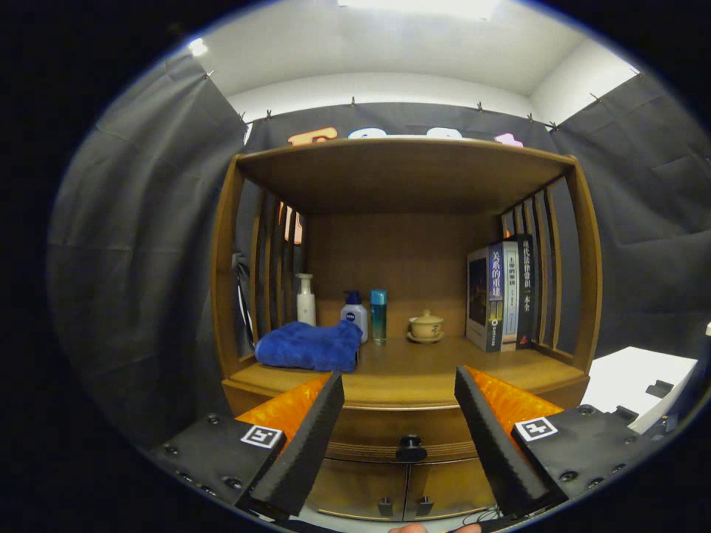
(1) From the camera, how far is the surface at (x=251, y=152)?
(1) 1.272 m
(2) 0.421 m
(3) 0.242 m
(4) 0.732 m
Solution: (1)
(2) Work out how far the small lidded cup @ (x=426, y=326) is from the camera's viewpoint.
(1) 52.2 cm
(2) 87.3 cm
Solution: (1)
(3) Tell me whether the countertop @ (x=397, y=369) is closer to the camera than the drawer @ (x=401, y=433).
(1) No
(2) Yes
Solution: (1)
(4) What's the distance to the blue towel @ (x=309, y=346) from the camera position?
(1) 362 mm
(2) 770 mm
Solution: (1)
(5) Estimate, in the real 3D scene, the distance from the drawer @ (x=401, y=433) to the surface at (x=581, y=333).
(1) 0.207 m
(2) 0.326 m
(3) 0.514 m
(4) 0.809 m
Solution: (2)
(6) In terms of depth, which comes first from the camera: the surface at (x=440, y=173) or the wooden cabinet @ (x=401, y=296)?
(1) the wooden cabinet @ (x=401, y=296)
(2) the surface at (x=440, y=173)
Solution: (2)
